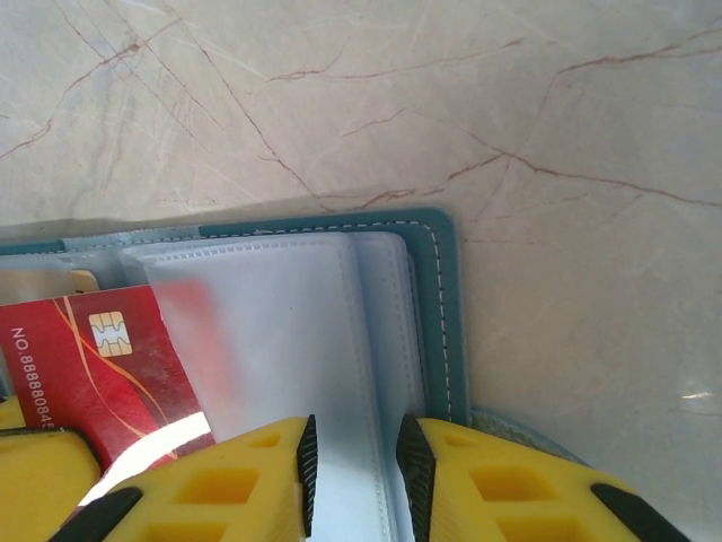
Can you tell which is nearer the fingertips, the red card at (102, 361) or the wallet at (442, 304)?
Closer one's the wallet.

